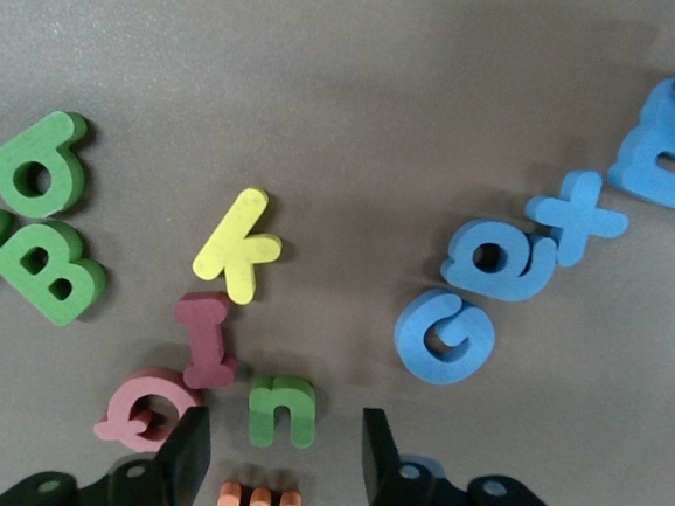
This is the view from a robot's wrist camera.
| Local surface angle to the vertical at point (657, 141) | 88 degrees |
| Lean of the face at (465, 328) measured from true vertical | 86 degrees |
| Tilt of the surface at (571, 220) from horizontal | 2 degrees |
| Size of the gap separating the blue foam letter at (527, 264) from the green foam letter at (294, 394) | 5.9cm |
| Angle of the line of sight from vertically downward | 13 degrees |
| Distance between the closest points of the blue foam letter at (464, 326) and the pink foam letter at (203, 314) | 5.4cm |
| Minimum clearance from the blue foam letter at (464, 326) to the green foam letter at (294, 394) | 3.2cm |
